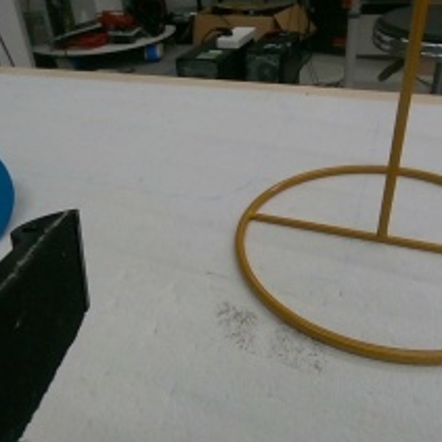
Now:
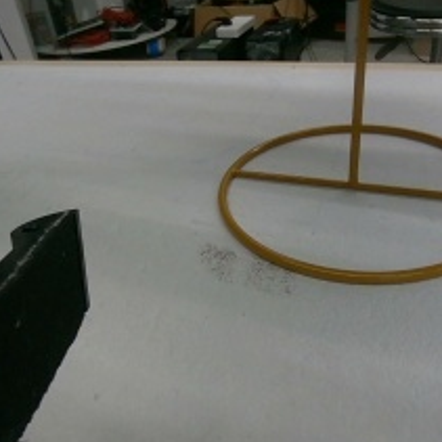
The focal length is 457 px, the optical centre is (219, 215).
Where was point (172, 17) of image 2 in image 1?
[171, 23]
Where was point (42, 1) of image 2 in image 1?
[41, 0]
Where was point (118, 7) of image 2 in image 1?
[117, 11]
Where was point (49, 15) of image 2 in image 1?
[46, 15]
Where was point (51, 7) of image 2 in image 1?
[49, 7]
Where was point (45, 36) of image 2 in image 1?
[41, 36]
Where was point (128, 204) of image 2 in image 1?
[136, 246]
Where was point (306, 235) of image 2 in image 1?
[334, 297]
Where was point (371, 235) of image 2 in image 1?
[405, 301]
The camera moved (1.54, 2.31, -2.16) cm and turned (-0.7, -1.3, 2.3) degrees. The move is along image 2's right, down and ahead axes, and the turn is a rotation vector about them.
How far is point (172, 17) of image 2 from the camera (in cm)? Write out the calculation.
Same point in image 1: (171, 23)
Lens distortion: small
With the camera's turn undone = (171, 23) rotated by (0.7, 1.3, -2.3) degrees = (173, 19)
Disparity in y = 19 - 17 = 2 px, too small to triangulate
Estimated depth ~ 300.2 cm
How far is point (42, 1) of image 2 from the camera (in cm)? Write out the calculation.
Same point in image 1: (41, 0)
Lens distortion: small
With the camera's turn undone = (41, 0) rotated by (0.7, 1.3, -2.3) degrees = (43, 2)
Disparity in x = 43 - 42 = 1 px, too small to triangulate
Estimated depth ~ 271.3 cm
